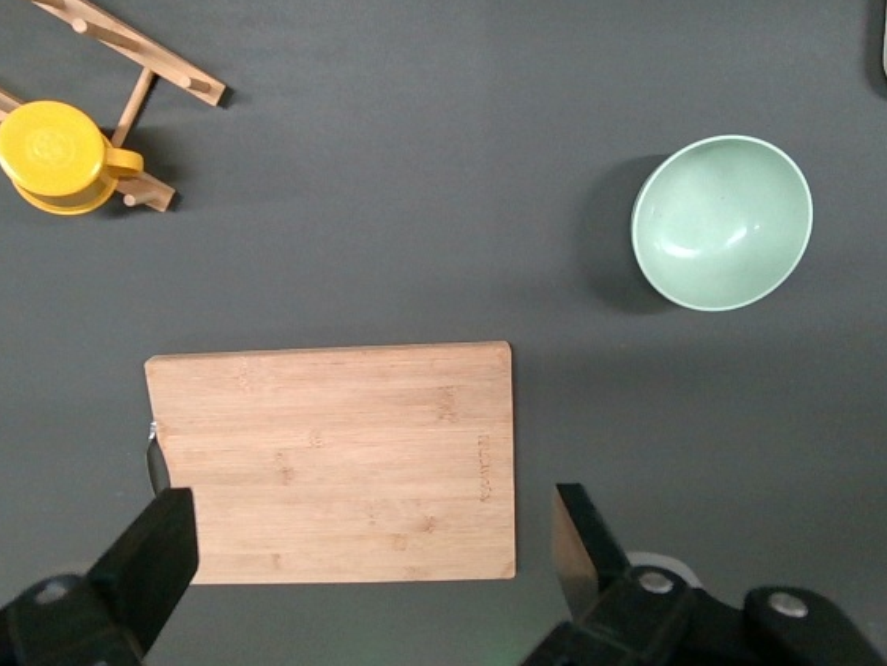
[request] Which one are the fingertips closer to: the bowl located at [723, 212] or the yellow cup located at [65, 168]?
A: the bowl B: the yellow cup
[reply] B
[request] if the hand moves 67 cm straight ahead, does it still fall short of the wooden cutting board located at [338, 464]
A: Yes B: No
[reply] B
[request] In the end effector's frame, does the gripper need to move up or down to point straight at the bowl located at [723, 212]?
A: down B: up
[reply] B
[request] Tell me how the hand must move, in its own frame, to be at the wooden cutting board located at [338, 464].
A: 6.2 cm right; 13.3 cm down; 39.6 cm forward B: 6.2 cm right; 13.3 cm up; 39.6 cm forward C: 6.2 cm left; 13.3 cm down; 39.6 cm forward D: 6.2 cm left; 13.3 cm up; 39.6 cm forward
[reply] C
